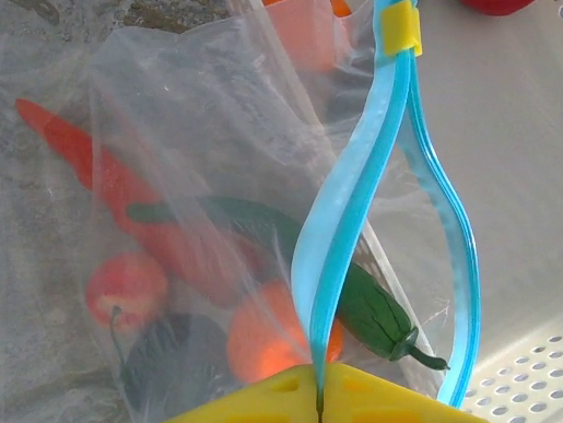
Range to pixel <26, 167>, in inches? 10.8
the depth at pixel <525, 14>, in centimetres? 33.3
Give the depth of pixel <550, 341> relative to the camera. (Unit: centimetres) 27.9
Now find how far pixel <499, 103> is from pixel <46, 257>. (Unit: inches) 13.1
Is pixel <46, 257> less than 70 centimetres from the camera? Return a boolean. True
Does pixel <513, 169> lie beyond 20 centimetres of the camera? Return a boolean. True
